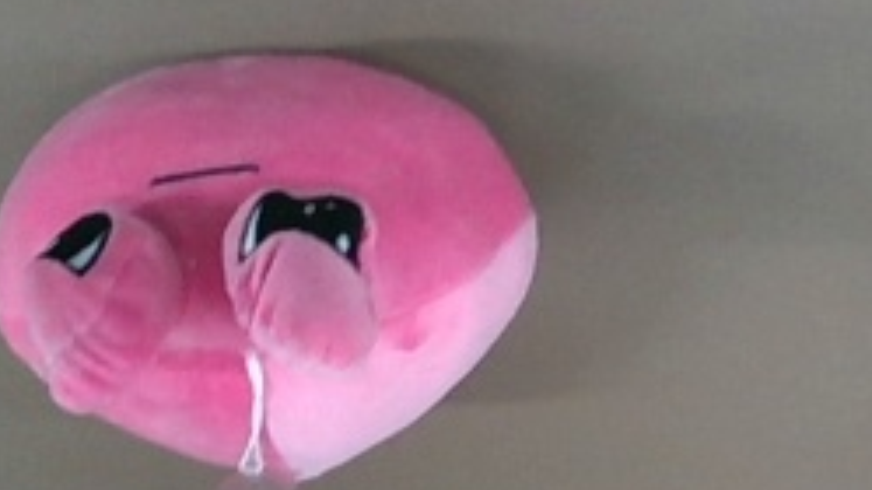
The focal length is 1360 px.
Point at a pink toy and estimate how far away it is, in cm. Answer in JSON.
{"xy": [257, 257], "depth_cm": 37.5}
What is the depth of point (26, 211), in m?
0.424
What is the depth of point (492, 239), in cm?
46.0
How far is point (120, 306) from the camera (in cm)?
37.9
